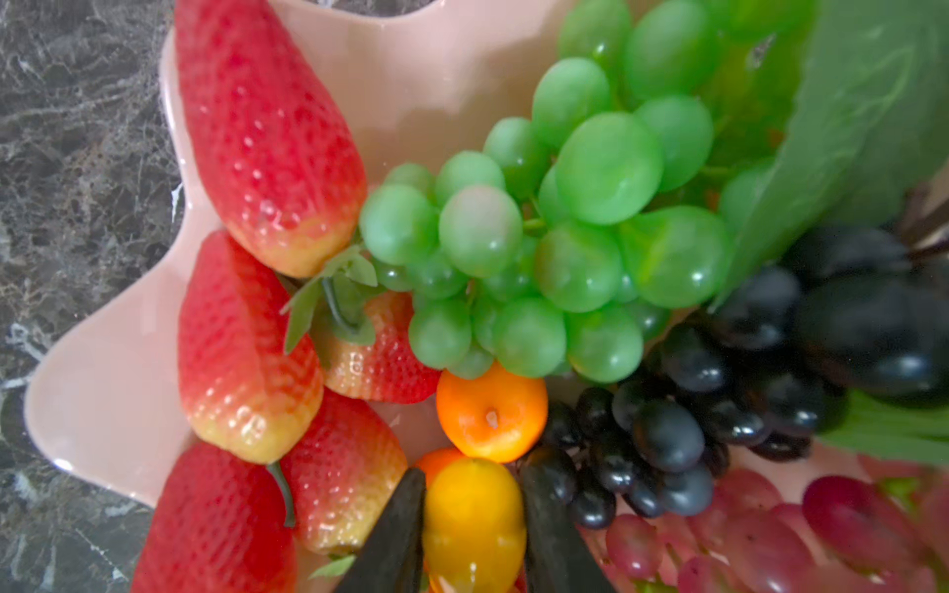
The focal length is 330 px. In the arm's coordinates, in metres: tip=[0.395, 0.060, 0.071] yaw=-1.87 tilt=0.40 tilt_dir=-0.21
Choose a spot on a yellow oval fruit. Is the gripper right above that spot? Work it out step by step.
Yellow oval fruit: at (475, 518)
Where the gripper would land: (470, 484)
Error right in the image: about 0.002 m
Error up in the image: about 0.003 m
Image right, in the arm's axes = (cos(yaw), sin(yaw)) = (cos(-1.87), sin(-1.87)) = (-0.295, -0.956)
Image up, in the arm's axes = (-sin(yaw), cos(yaw)) = (0.956, -0.295)
Move = error right * image right + error up * image up = 0.002 * (-0.295, -0.956) + 0.003 * (0.956, -0.295) = (0.002, -0.003) m
Target = tip + move = (0.395, 0.060) + (0.002, -0.003) = (0.397, 0.057) m
Distance to move = sqrt(0.002^2 + (-0.003)^2) = 0.004 m
Lined up (within 0.02 m)? 0.004 < 0.02, so yes
